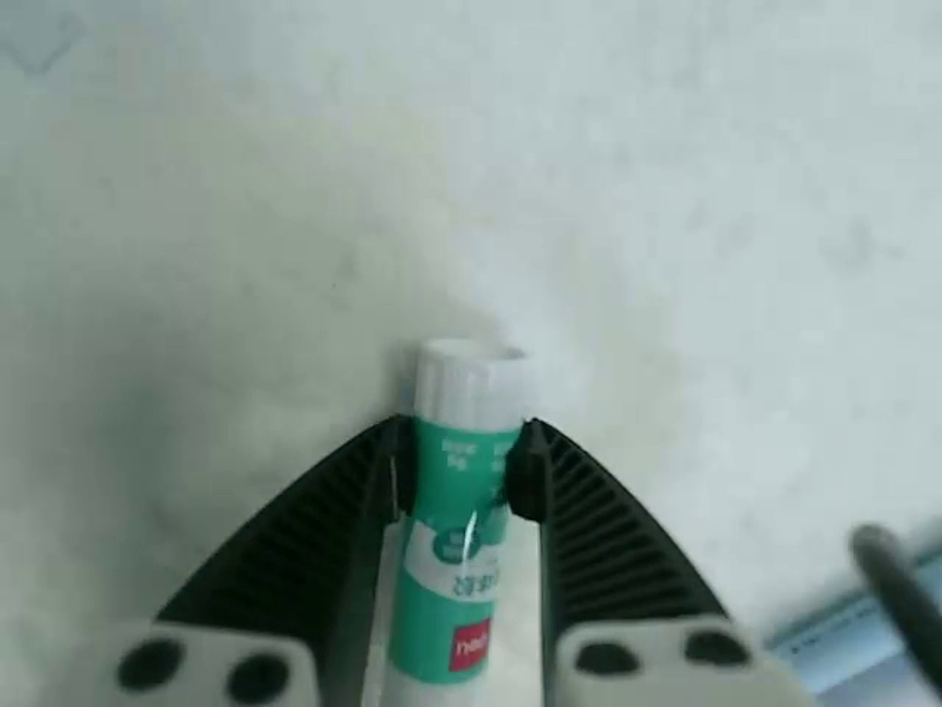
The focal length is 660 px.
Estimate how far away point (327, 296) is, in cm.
14.5
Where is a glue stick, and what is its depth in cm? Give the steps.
Location: (473, 383)
Edge pixels: (407, 521), (504, 531)
Span in the image = √((504 − 407)² + (531 − 521)²) = 98 px
Actual span ≈ 2.0 cm
Distance = focal length × actual span / span in the image = 660 × 2.0 / 98 = 13.5 cm
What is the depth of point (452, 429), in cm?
12.7
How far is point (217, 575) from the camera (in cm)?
9.3
